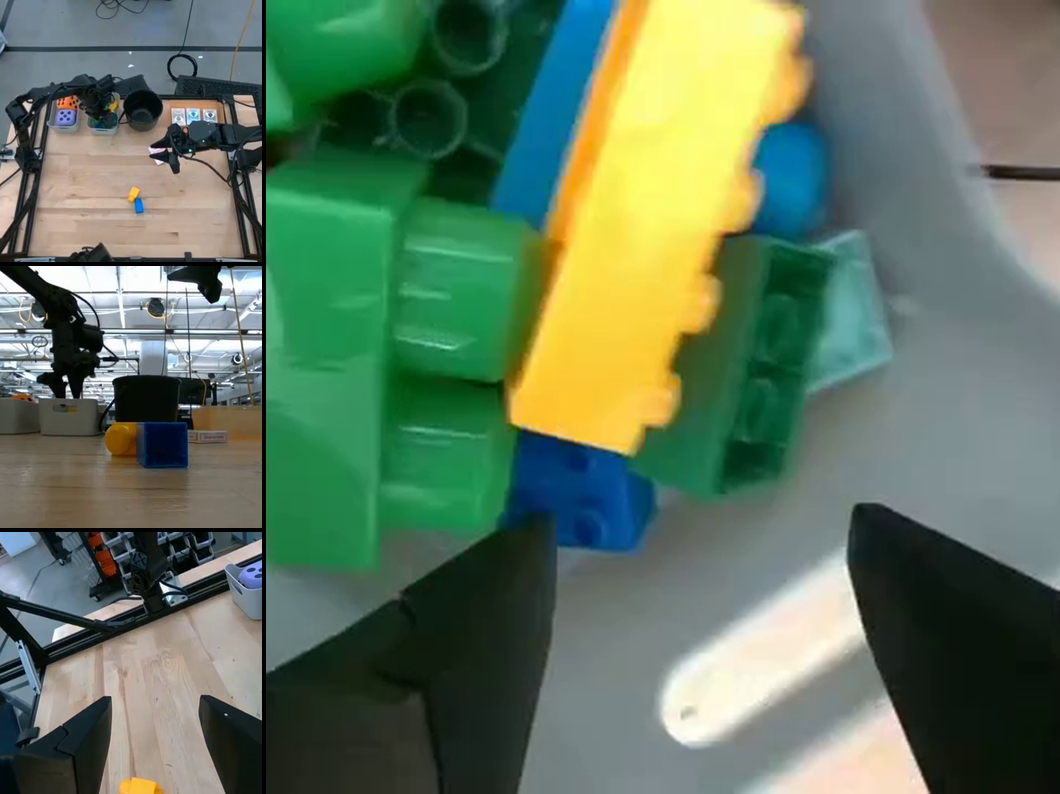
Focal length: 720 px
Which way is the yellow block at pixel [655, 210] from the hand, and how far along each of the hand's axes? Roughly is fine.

The fingertips need to go 1 cm left, 5 cm up and 0 cm forward.

